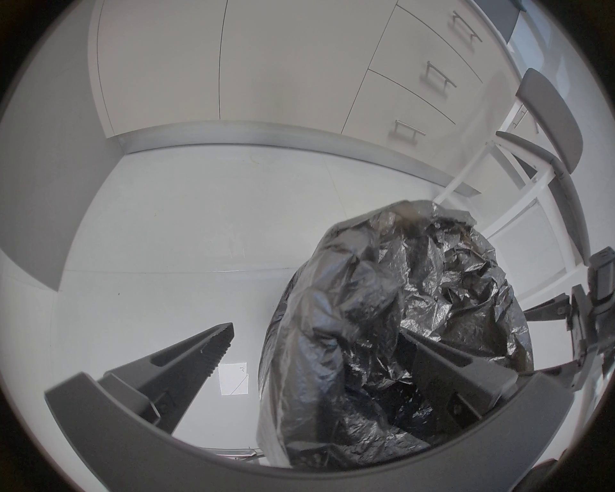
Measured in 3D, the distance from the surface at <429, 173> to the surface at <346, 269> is 98 centimetres.
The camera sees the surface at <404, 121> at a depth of 44 centimetres.
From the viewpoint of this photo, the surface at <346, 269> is 6 centimetres away.
